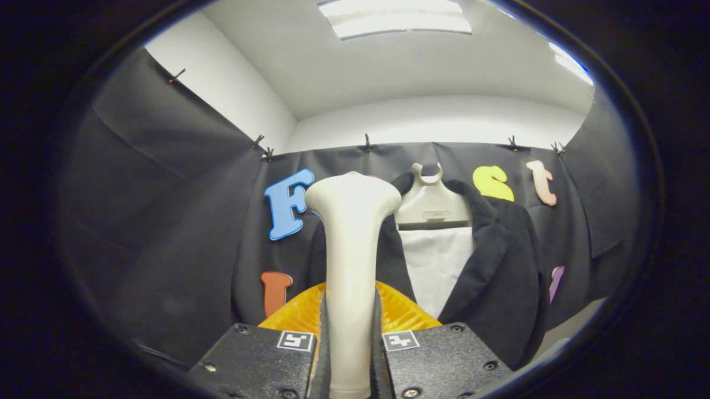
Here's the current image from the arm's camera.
[INFO] Euclidean point <487, 246>–point <354, 207> (centimeters): 19.7
[INFO] Euclidean point <475, 115>–point <252, 90> (centimeters): 188.5
[INFO] Euclidean point <209, 253>–point <237, 103> (centimeters): 129.7
[INFO] farther object (point <487, 246> | point <449, 100>): point <449, 100>
